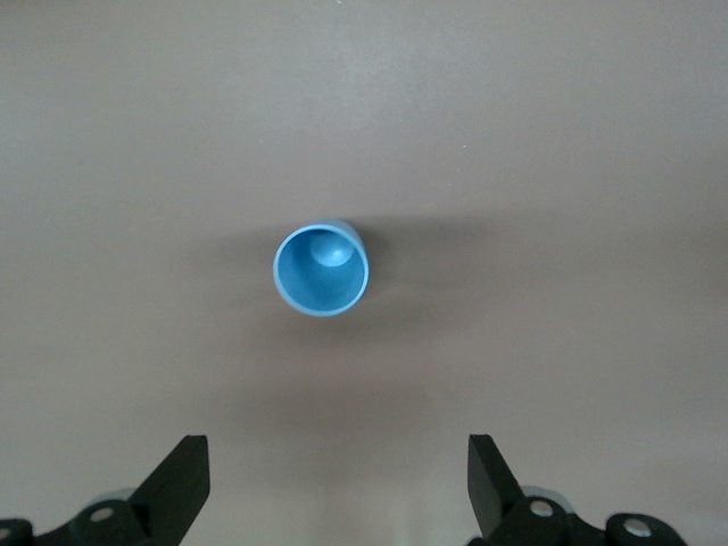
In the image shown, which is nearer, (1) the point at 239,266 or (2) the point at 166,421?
(1) the point at 239,266

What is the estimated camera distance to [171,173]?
423 millimetres

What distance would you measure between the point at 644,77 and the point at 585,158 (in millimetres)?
83

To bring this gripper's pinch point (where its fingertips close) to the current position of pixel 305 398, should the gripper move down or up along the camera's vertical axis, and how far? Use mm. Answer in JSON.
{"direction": "down", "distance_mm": 76}

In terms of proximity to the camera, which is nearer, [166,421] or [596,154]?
[596,154]

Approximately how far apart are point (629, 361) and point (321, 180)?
39.0cm

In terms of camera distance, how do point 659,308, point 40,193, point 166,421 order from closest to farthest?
point 40,193, point 659,308, point 166,421

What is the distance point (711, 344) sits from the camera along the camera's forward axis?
481 millimetres

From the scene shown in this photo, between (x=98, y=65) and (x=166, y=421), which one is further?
(x=166, y=421)

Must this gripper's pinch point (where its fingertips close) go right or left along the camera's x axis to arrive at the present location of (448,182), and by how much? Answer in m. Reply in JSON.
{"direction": "right", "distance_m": 0.089}

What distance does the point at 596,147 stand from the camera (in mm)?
415

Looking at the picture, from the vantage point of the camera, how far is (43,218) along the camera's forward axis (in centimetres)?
43.7

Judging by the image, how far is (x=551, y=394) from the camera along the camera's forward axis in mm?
500

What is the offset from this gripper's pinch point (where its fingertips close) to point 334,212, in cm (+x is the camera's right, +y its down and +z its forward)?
(-2.2, -12.7, 27.2)

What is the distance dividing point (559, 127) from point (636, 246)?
0.487 ft

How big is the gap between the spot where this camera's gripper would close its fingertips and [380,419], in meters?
0.364

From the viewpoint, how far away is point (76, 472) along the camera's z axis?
21.18 inches

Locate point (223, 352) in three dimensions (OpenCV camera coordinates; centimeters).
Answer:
(-15.9, 8.2, 48.6)

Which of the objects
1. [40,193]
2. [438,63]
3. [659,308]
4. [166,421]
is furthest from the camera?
[166,421]

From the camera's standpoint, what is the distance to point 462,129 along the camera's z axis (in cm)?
41.1

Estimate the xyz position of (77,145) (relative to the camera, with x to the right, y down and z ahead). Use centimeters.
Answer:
(-27.5, -12.6, 41.5)

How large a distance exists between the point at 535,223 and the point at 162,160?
369 millimetres

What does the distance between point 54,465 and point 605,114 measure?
0.727m

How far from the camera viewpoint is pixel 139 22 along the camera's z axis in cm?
38.2

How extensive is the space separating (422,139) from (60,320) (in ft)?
1.401

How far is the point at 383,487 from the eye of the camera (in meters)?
0.544

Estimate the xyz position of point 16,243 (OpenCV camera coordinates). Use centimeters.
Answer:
(-35.9, -3.5, 44.6)
